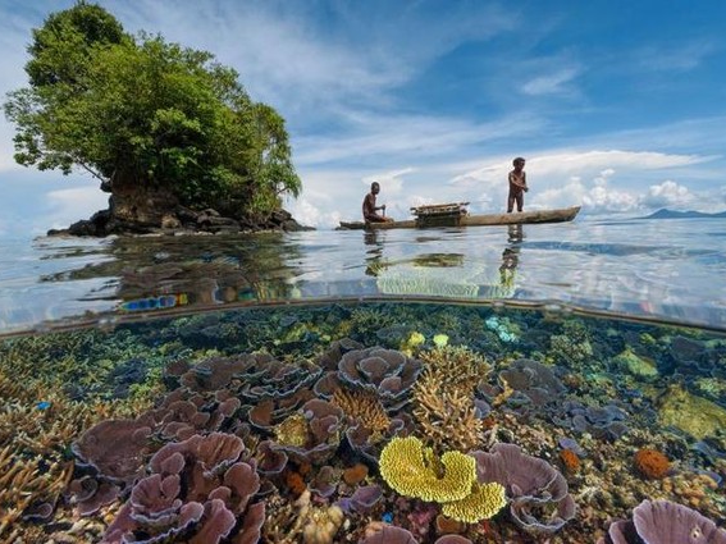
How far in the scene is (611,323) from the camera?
875 centimetres

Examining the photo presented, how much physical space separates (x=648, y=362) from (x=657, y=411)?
159cm

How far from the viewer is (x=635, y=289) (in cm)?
688

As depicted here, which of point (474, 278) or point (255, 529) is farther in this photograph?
point (474, 278)

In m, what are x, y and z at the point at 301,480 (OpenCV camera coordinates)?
(-0.73, 2.47, 4.32)

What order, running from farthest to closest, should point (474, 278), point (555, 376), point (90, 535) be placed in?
point (474, 278) > point (555, 376) > point (90, 535)

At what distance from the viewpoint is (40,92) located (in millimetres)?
27637

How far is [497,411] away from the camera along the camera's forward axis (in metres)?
5.76

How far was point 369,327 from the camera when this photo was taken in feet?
28.8

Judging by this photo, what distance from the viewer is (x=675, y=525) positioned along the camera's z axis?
340 cm

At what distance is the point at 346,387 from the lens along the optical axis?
215 inches

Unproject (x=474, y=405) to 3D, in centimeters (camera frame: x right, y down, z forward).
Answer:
(165, 198, 543)

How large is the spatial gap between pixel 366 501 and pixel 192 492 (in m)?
1.81

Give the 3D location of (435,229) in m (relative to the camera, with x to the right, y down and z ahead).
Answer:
(3.23, -1.86, 16.17)

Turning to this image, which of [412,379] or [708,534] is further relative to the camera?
[412,379]

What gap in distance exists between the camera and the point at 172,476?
3.64 meters

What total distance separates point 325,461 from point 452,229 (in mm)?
12734

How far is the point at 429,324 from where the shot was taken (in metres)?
10.2

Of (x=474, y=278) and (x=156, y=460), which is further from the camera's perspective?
(x=474, y=278)

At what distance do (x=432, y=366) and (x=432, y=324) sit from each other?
349cm

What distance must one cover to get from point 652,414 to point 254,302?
816 cm

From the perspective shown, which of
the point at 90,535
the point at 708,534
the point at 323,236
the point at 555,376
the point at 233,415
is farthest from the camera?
the point at 323,236

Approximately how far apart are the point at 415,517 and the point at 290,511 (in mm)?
1356
